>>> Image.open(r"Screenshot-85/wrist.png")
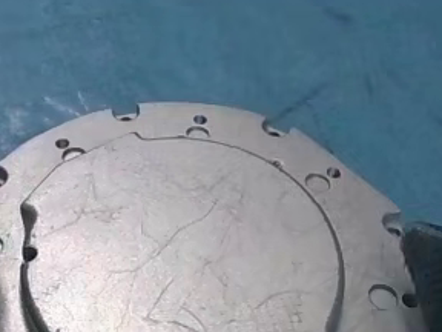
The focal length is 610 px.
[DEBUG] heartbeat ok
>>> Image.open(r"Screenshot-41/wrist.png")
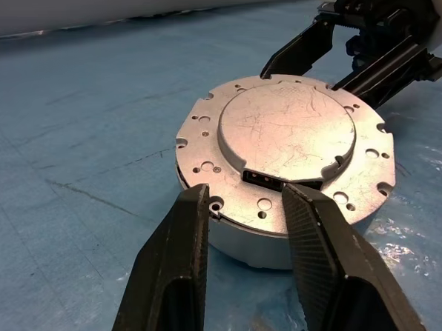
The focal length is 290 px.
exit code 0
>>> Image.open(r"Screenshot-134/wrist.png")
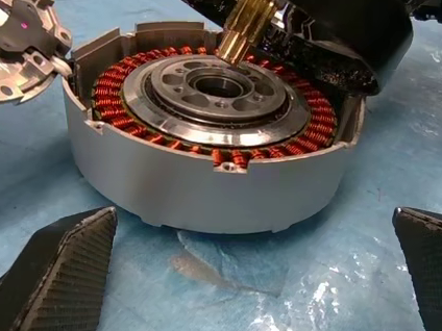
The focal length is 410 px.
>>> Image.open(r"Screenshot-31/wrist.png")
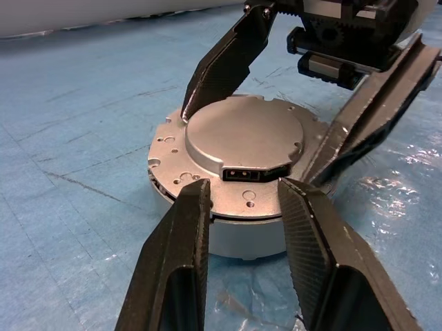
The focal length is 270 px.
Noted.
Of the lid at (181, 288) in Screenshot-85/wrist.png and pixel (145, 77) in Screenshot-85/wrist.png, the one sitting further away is pixel (145, 77) in Screenshot-85/wrist.png.
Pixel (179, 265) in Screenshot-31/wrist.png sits 57 mm from the camera.
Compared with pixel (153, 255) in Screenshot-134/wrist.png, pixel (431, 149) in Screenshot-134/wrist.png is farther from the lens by 69 mm.
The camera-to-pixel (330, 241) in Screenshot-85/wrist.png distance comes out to 106 mm.
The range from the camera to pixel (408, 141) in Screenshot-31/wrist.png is 194 mm.
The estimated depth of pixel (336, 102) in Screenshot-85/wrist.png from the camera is 211 mm.
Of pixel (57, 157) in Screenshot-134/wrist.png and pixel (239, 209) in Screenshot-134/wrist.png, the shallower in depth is pixel (239, 209) in Screenshot-134/wrist.png.
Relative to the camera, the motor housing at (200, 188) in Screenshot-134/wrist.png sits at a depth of 98 mm.
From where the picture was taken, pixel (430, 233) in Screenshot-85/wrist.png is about 100 mm away.
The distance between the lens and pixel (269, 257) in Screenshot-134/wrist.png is 115 mm.
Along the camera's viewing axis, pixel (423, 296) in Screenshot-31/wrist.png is 109 mm out.
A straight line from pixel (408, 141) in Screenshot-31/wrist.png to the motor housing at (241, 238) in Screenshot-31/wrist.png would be 166 mm long.
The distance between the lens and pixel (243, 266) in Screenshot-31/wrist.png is 118 mm.
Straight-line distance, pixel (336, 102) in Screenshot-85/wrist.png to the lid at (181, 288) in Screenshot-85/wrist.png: 129 mm.
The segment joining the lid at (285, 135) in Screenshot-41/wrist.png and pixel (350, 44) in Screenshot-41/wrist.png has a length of 134 mm.
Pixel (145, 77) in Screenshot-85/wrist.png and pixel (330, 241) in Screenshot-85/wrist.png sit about 121 mm from each other.
